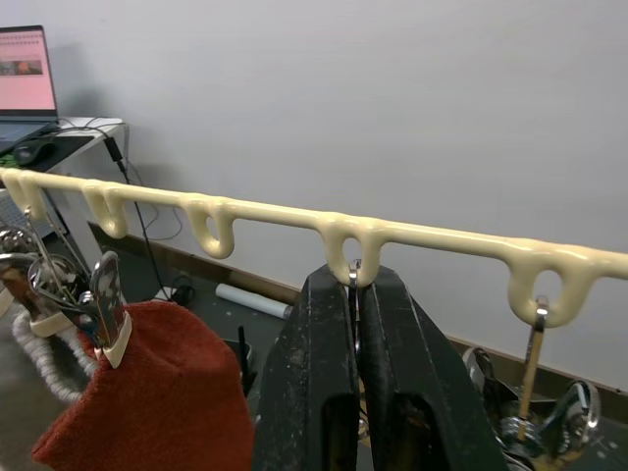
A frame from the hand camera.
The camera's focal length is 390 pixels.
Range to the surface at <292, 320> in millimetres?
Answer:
75 millimetres
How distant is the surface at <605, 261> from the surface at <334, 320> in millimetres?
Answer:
56 millimetres
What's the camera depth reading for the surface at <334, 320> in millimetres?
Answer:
71 millimetres
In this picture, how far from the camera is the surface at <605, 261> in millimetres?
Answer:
76 millimetres
